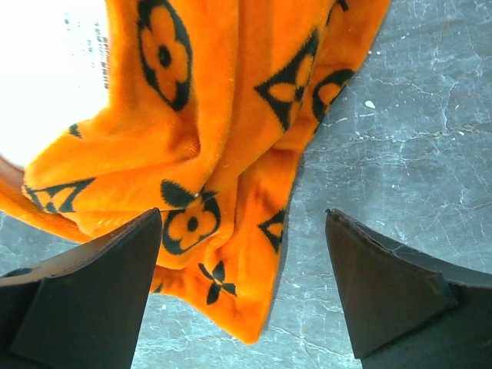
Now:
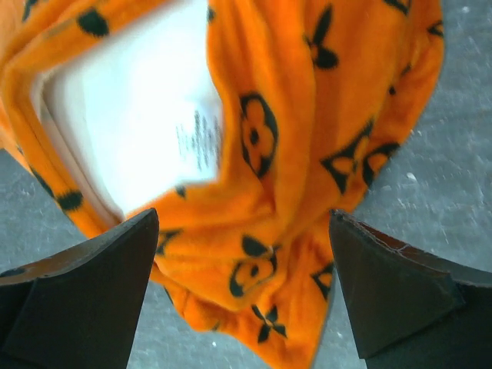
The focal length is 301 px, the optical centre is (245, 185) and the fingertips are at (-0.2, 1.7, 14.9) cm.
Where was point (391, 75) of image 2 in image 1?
out of view
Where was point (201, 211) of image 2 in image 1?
[107, 154]
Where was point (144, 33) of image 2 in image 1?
out of view
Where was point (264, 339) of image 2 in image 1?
[213, 300]
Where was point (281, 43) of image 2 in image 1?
out of view
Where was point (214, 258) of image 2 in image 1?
[133, 211]
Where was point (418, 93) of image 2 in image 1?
[373, 7]
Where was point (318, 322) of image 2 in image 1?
[270, 277]
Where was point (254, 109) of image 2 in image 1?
[161, 18]
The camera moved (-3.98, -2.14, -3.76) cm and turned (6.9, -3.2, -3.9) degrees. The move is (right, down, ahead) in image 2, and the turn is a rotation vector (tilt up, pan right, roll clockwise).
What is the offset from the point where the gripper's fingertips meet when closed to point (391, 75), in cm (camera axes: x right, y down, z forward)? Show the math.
Same point in image 1: out of view, so can't triangulate
Estimated depth ≈ 23.5 cm
Right of the camera ≈ 11.5 cm
Down from the camera ≈ -8.7 cm
From the fingertips = (right, down, depth) - fingertips = (11.5, -8.7, 23.5) - (-0.2, 1.7, 14.9) = (11.7, -10.4, 8.6) cm
Between the fingers? no
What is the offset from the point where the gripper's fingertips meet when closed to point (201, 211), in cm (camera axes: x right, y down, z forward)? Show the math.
Same point in image 1: (107, 154)
Lens distortion: small
With the camera's turn undone = (107, 154) rotated by (-6.9, 3.2, 3.9) degrees = (129, 182)
Disparity in x = 129 - 201 = -72 px
Pixels from centre = 129 - 245 = -116 px
Depth = (focal length · move right - pixels from centre · move ahead) / disparity = (301 · (-3.98) - (-116) · (-3.76)) / (-72) = (-1197.98 - 436.16) / (-72) = -1634.14 / (-72) = 22.7 cm
Right of the camera = (x - centre x) · depth / focal length = (201 - 245) · 22.7 / 301 = -3.3 cm
Down from the camera = (y - centre y) · depth / focal length = (211 - 185) · 22.7 / 301 = 2.0 cm
From the fingertips = (right, down, depth) - fingertips = (-3.3, 2.0, 22.7) - (-0.2, 1.7, 14.9) = (-3.1, 0.3, 7.8) cm
Between the fingers? no
